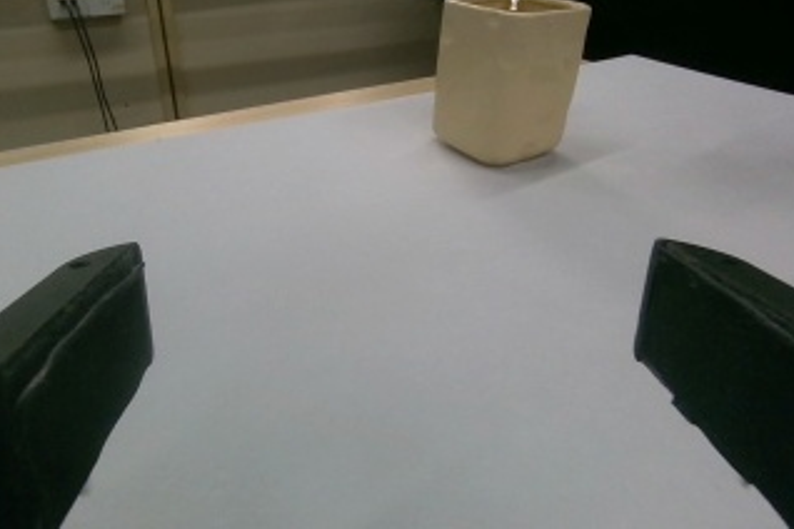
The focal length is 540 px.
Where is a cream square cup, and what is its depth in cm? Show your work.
Position in the image: (510, 51)
Opposite edges: (491, 162), (517, 9)
Size in the image = √((517 − 491)² + (162 − 9)²) = 155 px
True size ≈ 10.4 cm
Distance from the camera = focal length × true size / size in the image = 540 × 10.4 / 155 = 36.2 cm
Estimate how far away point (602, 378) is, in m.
0.23
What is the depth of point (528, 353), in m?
0.24
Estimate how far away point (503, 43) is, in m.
0.35
